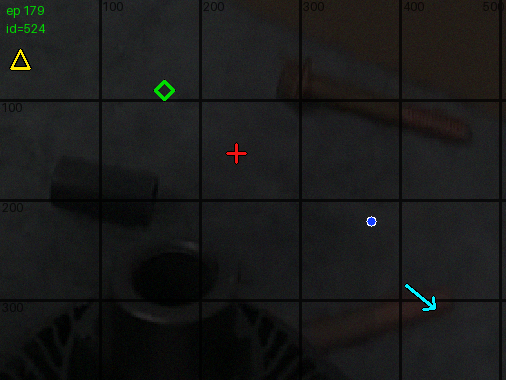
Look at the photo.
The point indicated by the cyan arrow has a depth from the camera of 24.9 centimeters.
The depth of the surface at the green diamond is 28.9 centimeters.
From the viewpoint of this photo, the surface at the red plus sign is 27.8 centimeters away.
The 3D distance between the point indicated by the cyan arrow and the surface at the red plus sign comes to 9.0 centimeters.
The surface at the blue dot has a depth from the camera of 27.0 centimeters.
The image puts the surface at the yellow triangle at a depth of 28.9 centimeters.
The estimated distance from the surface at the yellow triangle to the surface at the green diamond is 5.9 centimeters.
